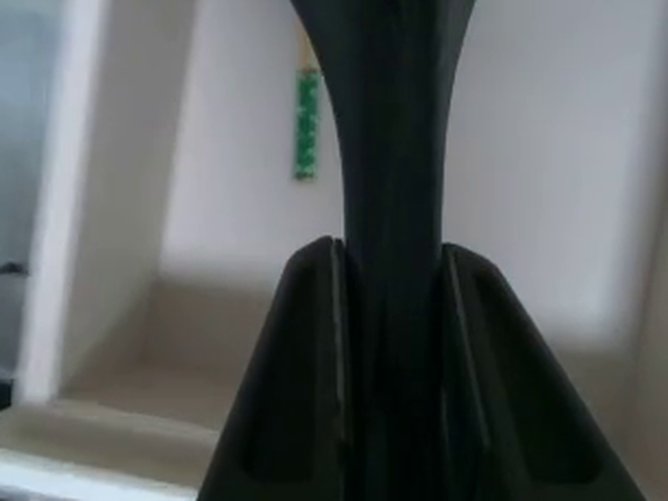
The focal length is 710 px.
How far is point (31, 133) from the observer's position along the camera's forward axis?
0.882 meters

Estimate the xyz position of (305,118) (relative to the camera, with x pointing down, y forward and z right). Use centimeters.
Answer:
(-9.0, 48.6, -2.0)

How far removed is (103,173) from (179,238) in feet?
0.386

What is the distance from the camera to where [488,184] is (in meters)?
0.483

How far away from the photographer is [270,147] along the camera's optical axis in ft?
1.617

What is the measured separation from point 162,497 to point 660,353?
0.986ft

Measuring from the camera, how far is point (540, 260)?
48.0cm

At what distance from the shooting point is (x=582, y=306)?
478 mm

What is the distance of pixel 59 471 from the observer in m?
0.325

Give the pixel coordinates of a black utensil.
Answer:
[375,25]

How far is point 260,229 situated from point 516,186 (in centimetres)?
18.0

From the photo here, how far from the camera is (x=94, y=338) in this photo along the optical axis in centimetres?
41.0

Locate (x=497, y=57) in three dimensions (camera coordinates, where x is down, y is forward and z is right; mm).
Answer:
(-129, 478, 110)

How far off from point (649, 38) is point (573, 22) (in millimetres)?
50

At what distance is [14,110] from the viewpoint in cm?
88.4
